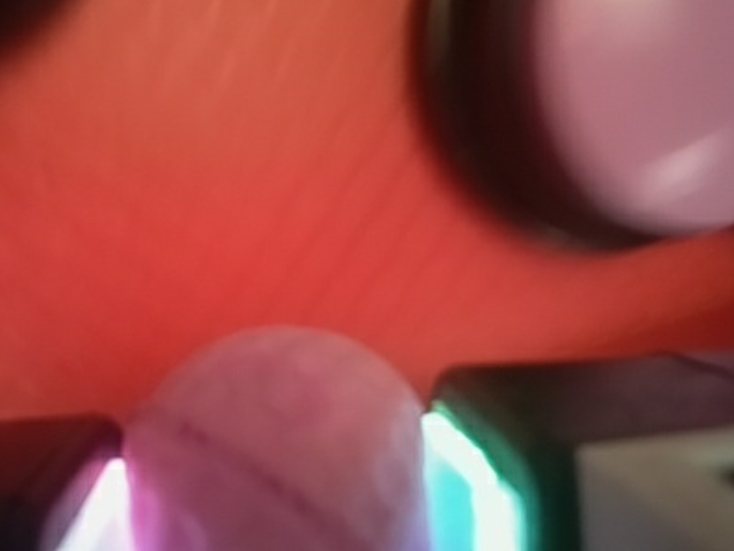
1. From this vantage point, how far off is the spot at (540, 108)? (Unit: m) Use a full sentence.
The depth of the spot at (540, 108) is 0.102 meters.
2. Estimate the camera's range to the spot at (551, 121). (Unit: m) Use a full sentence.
The distance between the lens and the spot at (551, 121) is 0.102 meters.
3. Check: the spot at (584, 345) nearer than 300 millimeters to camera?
Yes
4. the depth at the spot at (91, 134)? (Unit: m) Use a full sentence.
The camera is separated from the spot at (91, 134) by 0.110 meters.
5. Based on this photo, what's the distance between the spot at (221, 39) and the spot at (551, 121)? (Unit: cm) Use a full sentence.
The direct distance between the spot at (221, 39) and the spot at (551, 121) works out to 6.2 centimeters.
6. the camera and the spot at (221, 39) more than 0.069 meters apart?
Yes
